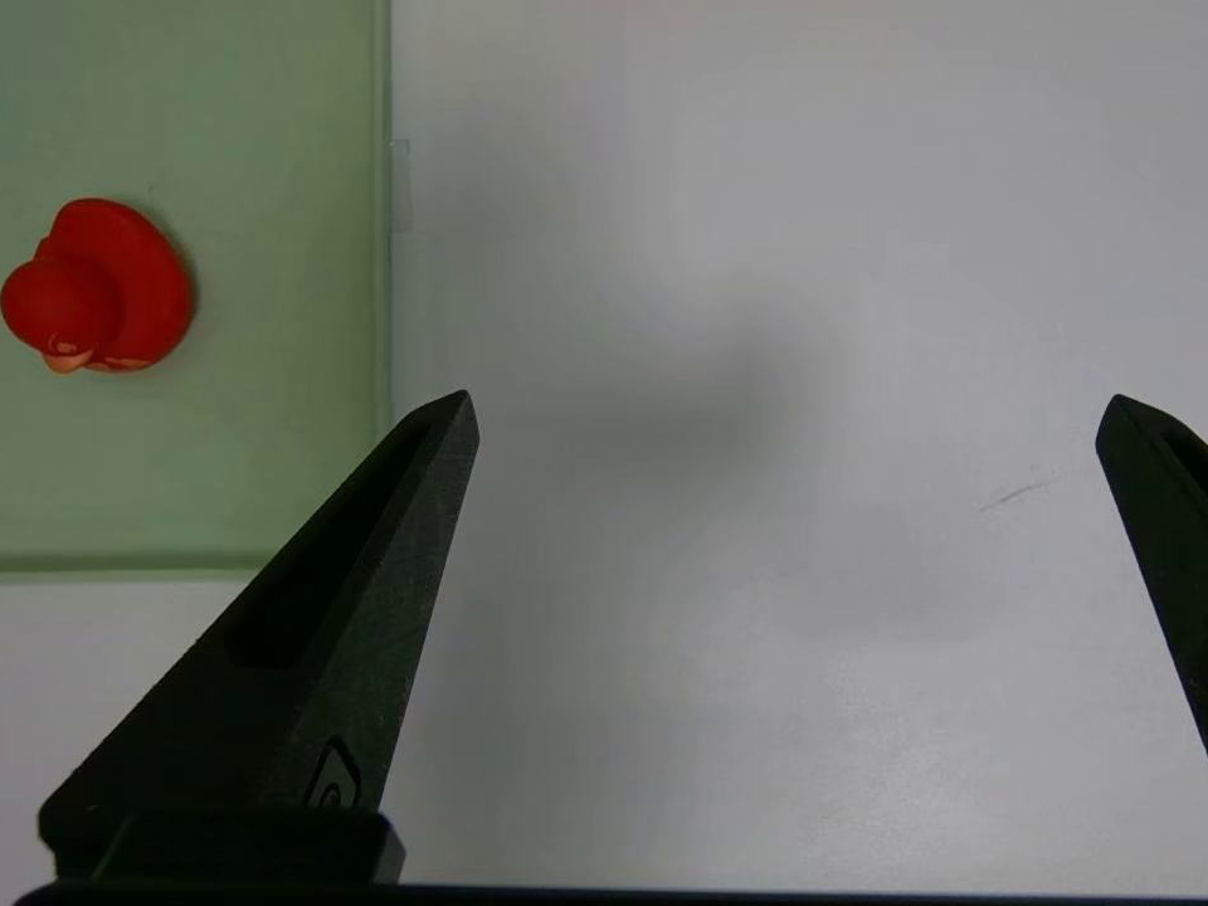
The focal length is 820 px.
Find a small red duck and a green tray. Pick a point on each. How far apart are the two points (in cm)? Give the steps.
Small red duck: at (100, 293), depth ≈ 23.0 cm
Green tray: at (184, 108), depth ≈ 26.4 cm
Offset in the image plane ≈ 6.7 cm
Depth offset = 26.4 − 23.0 = 3.4 cm
Distance = √(offset in the image plane² + depth offset²) = √(6.7² + 3.4²) = 7.5 cm
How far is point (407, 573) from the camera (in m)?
0.091
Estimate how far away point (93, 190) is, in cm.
26.2
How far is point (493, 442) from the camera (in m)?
0.263
